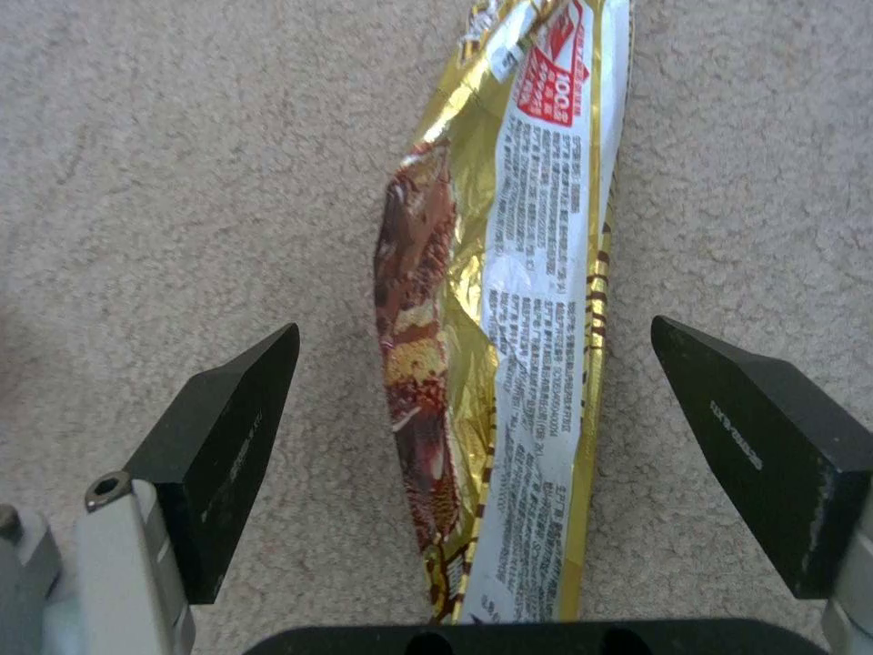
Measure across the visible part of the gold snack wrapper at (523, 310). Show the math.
Real span: about 6.8 cm
Edges: (374, 298), (606, 317)
Span in pixels = sqrt((606 - 374)^2 + (317 - 298)^2) = 233 px
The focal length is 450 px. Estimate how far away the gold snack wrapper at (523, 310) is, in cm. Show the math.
Distance from the camera = focal length * real span / span in pixels = 450 * 6.8 / 233 = 13.1 cm
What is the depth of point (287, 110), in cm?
17.9
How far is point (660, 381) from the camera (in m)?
0.139
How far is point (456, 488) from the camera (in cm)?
10.9
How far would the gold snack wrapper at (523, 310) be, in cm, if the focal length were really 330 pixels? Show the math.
Distance from the camera = focal length * real span / span in pixels = 330 * 6.8 / 233 = 9.6 cm
